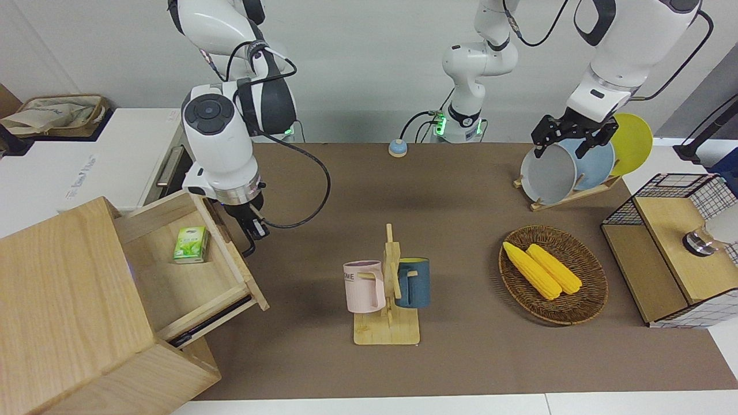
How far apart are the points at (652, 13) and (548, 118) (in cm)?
22.6
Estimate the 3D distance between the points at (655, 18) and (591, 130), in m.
0.240
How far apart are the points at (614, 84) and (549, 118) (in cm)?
12.8
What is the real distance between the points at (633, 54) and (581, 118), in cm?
13.7
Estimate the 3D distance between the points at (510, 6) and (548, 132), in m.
0.517
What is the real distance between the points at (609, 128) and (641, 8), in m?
0.247
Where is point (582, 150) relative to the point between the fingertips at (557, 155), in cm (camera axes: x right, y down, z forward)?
4.4, -0.7, -1.9
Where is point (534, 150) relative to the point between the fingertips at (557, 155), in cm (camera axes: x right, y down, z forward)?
-5.4, -0.8, -1.0
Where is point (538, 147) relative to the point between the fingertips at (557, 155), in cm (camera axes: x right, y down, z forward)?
-5.6, -1.2, -3.2
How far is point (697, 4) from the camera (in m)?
0.482
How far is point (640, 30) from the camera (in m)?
0.507
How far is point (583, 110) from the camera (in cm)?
58.8
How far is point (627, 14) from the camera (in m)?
0.519
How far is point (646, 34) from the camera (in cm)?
50.5
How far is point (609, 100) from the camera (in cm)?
57.6
